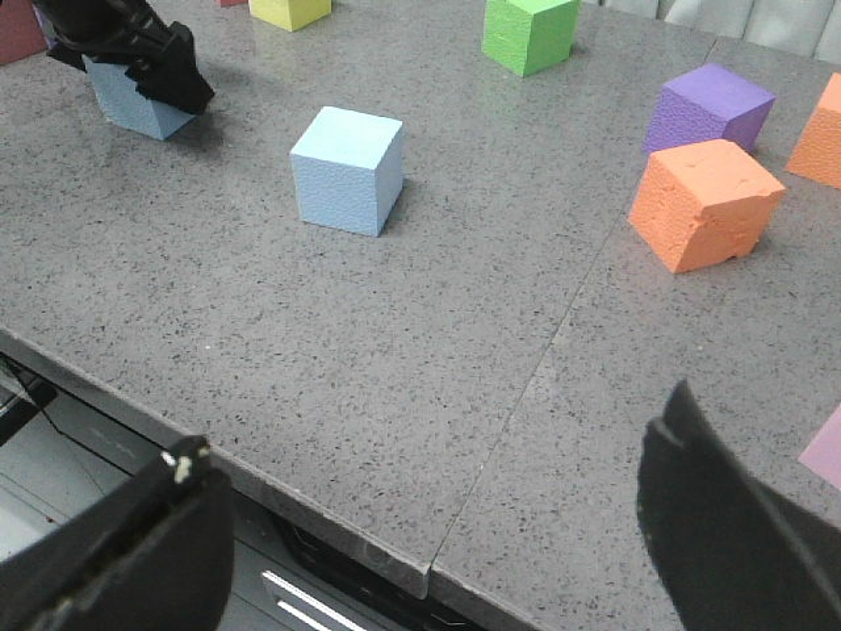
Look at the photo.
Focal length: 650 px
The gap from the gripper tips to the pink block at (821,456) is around 306 mm.
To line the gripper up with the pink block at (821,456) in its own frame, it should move 205 mm to the right and 123 mm down.
